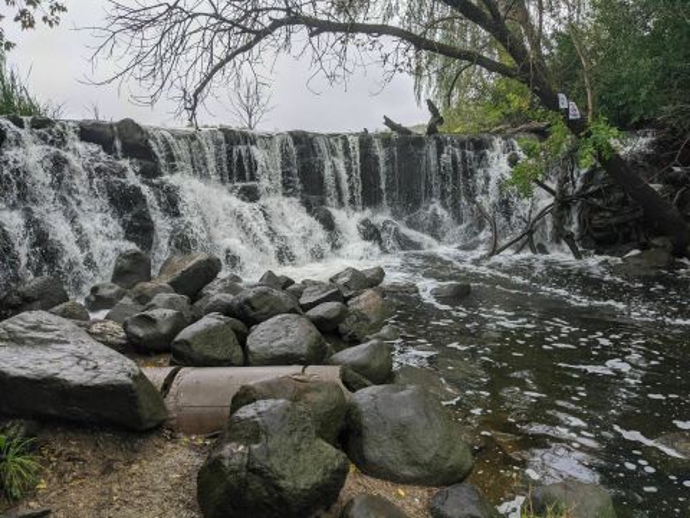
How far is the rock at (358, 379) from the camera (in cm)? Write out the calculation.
Edge pixels: (340, 366), (371, 386)
Real size ~ 27.9 cm
Size in the image = sqrt((371 - 340)**2 + (386 - 366)**2) = 37 px
Focal length ~ 580 px
Depth = focal length * real size / size in the image = 580 * 27.9 / 37 = 437.4 cm
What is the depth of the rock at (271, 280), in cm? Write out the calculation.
Edge pixels: (258, 282), (282, 282)
Real size ~ 36.9 cm
Size in the image = 282 - 258 = 24 px
Depth = focal length * real size / size in the image = 580 * 36.9 / 24 = 891.8 cm
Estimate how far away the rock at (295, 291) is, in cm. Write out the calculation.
Edge pixels: (286, 287), (300, 297)
Real size ~ 25.0 cm
Size in the image = sqrt((300 - 286)**2 + (297 - 287)**2) = 17 px
Depth = focal length * real size / size in the image = 580 * 25.0 / 17 = 852.9 cm
